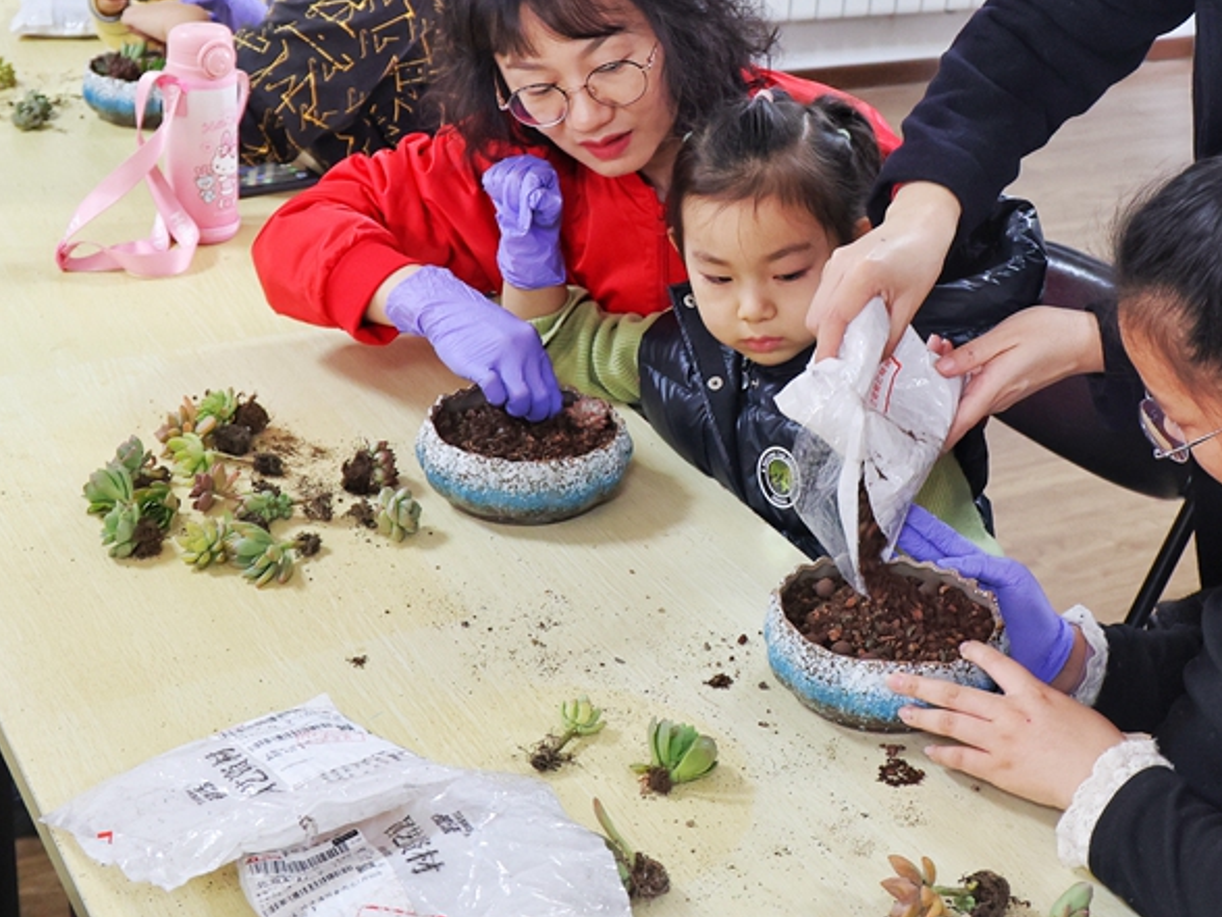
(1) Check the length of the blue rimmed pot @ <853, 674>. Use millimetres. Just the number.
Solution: 160
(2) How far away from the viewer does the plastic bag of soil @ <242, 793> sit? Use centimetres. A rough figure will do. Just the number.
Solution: 169
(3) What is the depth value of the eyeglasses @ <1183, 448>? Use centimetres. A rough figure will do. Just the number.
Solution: 181
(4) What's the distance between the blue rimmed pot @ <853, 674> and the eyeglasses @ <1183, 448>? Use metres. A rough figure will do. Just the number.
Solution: 0.26
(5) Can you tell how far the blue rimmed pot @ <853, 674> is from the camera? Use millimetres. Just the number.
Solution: 1843
